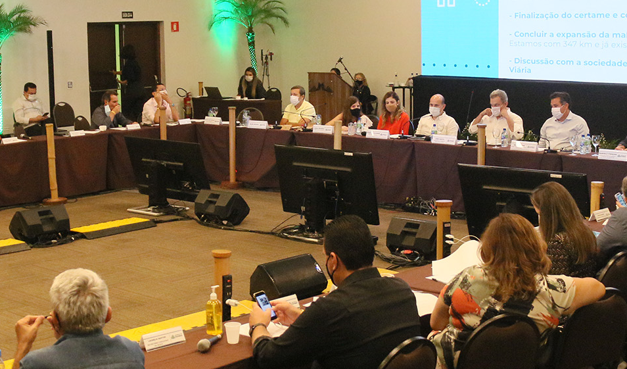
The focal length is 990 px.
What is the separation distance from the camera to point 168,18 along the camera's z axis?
16066 millimetres

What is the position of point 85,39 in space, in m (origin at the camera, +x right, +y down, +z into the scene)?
(-3.44, -2.18, 14.99)

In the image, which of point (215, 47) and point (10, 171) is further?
point (215, 47)

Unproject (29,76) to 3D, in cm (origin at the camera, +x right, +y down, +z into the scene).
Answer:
(-412, -157, 1434)

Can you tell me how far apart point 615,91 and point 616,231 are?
7.74 metres

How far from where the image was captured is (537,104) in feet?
44.2

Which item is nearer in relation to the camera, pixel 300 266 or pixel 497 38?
pixel 300 266

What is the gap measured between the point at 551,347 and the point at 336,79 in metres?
12.2

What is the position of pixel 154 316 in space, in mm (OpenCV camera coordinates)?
(-1070, 886, 6595)

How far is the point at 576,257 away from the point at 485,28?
378 inches

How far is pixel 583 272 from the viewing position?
4871 mm

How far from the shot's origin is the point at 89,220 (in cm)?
994

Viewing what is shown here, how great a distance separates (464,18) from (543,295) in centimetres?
1048

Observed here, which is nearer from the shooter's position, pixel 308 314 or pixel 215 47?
pixel 308 314

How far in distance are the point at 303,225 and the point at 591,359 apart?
4885 mm

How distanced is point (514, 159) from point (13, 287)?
4.64 metres

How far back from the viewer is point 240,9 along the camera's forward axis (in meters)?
17.0

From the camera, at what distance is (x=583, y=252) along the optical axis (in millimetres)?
4630

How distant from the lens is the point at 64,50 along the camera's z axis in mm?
14727

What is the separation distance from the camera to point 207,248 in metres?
8.64

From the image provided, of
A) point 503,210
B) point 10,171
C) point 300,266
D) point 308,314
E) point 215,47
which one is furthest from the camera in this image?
point 215,47

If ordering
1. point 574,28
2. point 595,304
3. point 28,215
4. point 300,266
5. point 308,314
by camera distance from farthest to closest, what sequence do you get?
point 574,28, point 28,215, point 300,266, point 595,304, point 308,314

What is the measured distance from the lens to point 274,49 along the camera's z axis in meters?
17.6
